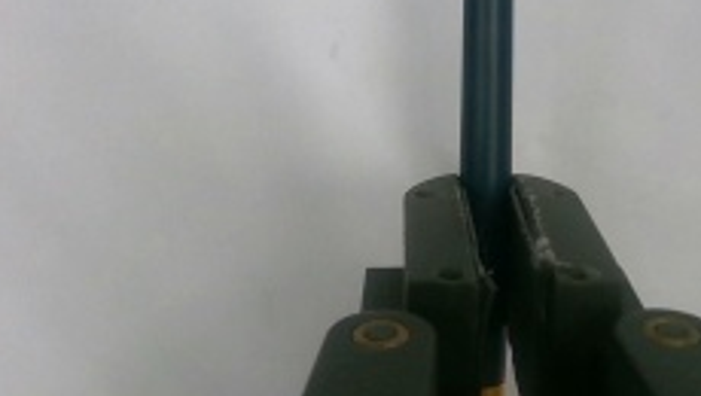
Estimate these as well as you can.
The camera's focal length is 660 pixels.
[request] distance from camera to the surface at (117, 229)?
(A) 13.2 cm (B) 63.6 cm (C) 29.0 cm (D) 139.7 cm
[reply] A
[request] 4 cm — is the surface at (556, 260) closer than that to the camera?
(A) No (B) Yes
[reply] A
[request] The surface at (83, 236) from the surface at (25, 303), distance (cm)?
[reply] 1.7 cm
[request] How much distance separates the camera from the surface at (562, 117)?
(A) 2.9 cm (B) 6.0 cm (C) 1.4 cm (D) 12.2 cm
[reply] D
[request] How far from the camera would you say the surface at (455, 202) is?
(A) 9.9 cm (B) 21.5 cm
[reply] A
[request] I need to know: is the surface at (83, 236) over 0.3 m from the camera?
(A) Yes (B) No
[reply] B
